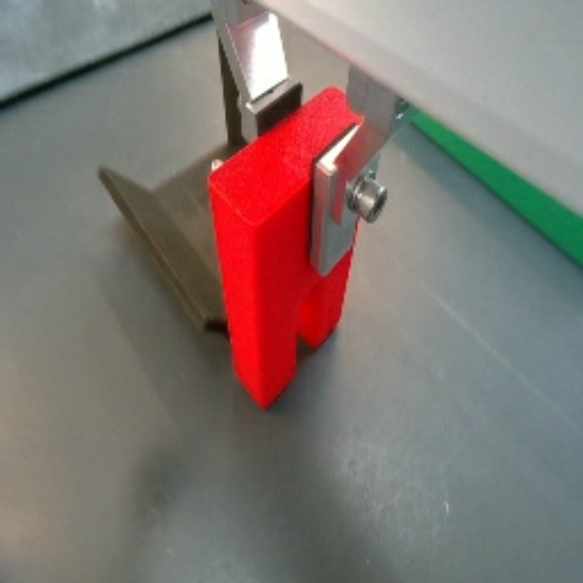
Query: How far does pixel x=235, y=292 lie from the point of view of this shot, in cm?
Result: 15.1
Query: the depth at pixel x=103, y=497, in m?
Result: 0.169
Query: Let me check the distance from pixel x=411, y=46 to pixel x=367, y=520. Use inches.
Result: 6.0
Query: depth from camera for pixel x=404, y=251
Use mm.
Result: 243
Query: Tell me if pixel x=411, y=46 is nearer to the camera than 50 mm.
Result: no
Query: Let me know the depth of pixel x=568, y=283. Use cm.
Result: 23.0
